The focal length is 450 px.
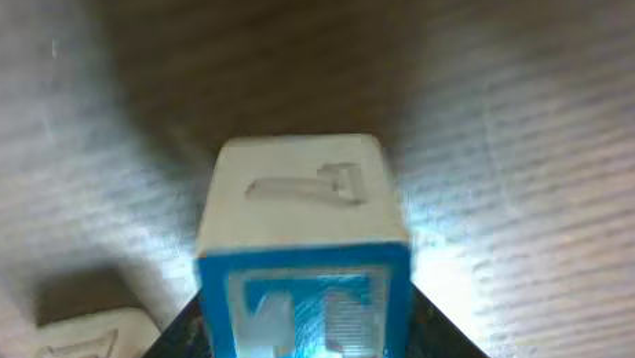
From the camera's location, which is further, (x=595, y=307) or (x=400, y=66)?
(x=595, y=307)

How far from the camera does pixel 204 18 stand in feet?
0.236

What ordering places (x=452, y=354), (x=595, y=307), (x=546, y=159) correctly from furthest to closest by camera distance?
1. (x=595, y=307)
2. (x=546, y=159)
3. (x=452, y=354)

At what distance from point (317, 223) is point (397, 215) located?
1.2 centimetres

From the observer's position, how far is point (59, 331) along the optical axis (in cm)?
10.6

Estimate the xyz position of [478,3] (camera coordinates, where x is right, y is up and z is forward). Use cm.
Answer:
(2.7, 2.9, 7.4)

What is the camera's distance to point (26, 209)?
0.090 metres

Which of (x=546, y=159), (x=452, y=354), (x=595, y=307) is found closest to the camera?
(x=452, y=354)

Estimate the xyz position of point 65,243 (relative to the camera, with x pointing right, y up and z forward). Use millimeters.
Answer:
(-55, -14, 96)

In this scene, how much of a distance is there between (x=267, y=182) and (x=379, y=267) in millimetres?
23

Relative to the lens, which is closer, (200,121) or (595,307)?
(200,121)

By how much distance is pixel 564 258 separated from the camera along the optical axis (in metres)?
0.106

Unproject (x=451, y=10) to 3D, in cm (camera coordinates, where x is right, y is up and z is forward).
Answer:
(2.2, 2.8, 7.4)

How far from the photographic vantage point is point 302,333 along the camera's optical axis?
0.072m

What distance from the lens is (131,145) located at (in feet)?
0.274

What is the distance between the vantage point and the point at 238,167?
0.260 feet

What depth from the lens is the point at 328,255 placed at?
0.065m

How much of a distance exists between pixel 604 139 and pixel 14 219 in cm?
12.1

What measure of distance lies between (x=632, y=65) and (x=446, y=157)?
36 millimetres

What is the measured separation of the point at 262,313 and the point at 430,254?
0.047 metres

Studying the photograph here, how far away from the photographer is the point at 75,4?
69mm

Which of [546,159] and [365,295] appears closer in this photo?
[365,295]

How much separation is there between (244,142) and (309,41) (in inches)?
0.90
